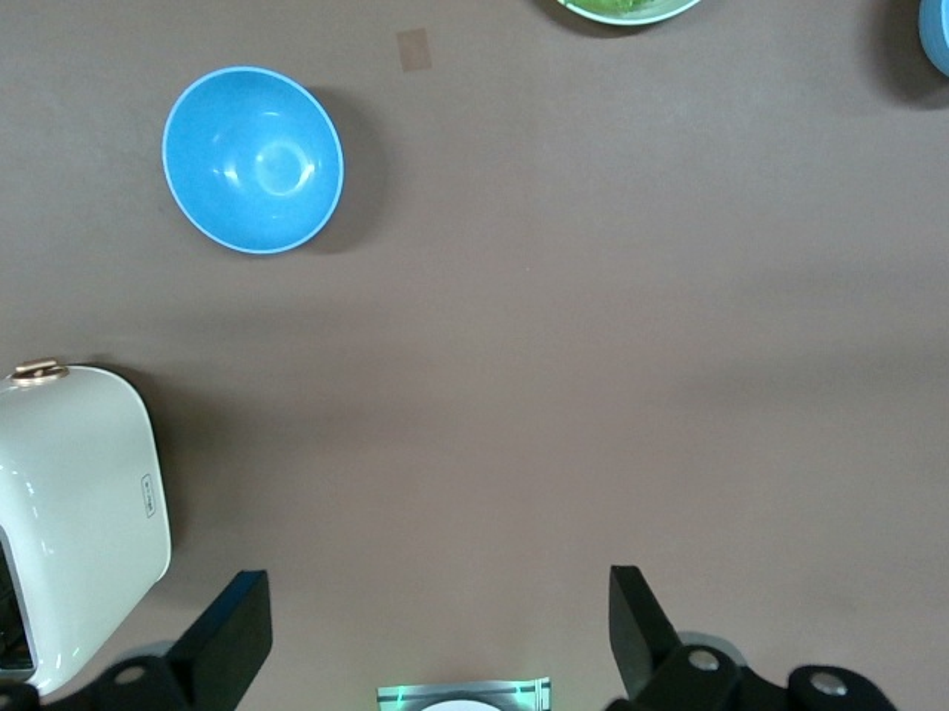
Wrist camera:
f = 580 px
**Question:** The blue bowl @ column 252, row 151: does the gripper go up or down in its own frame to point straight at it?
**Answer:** up

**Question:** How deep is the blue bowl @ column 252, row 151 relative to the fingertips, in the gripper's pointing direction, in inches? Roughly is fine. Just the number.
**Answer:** 13

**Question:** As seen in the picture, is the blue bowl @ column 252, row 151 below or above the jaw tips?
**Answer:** above

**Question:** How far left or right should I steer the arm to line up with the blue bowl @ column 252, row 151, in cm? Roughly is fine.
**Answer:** left: 18

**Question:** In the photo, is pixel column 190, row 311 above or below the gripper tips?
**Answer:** above

